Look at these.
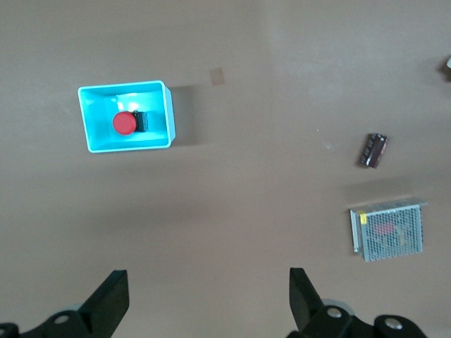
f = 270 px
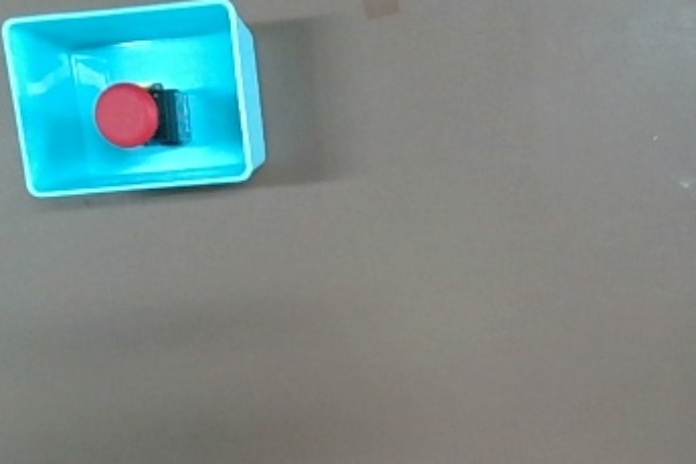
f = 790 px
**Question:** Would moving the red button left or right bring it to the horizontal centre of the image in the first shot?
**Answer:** Right.

